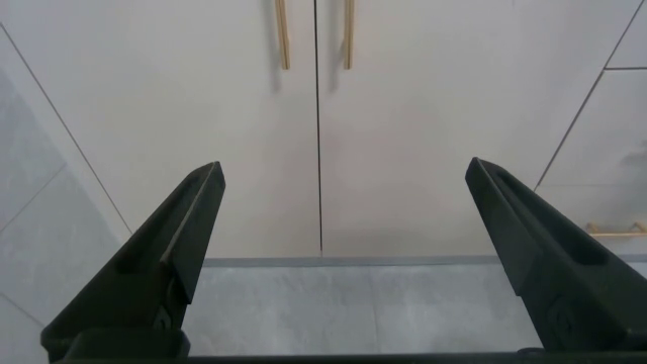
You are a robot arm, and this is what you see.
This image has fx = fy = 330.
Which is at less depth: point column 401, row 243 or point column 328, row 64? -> Point column 328, row 64
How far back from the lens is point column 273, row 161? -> 562 millimeters
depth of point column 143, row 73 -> 454 millimeters
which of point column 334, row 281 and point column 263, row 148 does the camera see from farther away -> Point column 334, row 281
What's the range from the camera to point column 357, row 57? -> 446 millimeters
